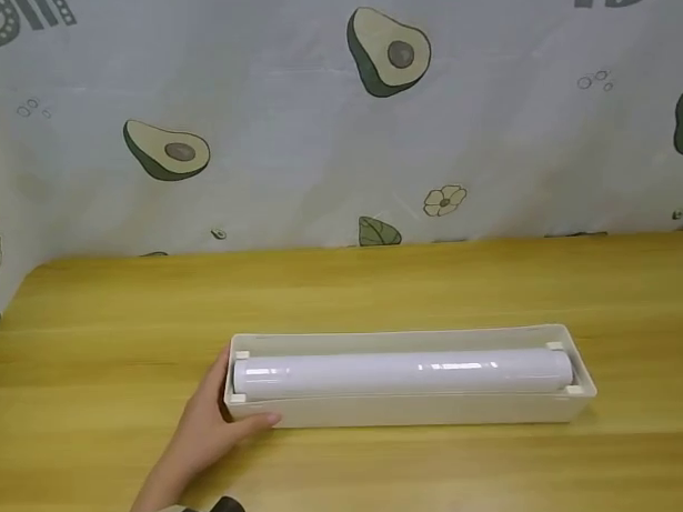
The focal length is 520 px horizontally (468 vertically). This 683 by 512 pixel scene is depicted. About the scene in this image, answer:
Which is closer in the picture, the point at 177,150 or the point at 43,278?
the point at 177,150

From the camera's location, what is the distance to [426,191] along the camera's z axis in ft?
2.195

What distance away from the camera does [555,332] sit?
534 mm

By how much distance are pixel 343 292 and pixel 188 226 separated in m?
0.236

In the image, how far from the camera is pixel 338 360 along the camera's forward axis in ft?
1.666

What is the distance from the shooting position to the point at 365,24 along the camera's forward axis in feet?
1.680

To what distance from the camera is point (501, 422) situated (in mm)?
509

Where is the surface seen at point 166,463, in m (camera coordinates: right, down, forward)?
(-0.151, 0.200, 0.435)

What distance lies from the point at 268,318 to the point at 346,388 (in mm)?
156

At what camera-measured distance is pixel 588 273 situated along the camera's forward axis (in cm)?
66.2

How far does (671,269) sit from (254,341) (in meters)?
0.522

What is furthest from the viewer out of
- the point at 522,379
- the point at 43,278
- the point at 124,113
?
the point at 43,278

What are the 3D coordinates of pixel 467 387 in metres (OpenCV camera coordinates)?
(0.120, 0.140, 0.504)

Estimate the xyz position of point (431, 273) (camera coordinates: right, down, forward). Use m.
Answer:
(0.112, 0.025, 0.660)

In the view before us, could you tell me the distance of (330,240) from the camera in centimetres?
72.0

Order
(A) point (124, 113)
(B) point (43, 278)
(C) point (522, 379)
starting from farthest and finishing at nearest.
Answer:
(B) point (43, 278) → (A) point (124, 113) → (C) point (522, 379)

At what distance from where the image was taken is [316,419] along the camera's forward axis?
0.496m

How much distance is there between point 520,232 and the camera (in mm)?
725

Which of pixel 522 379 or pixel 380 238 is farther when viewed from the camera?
pixel 380 238

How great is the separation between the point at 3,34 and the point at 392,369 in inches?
21.06

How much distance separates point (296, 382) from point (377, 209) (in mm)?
293

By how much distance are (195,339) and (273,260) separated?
0.161 metres

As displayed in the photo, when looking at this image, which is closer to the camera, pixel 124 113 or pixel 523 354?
pixel 523 354
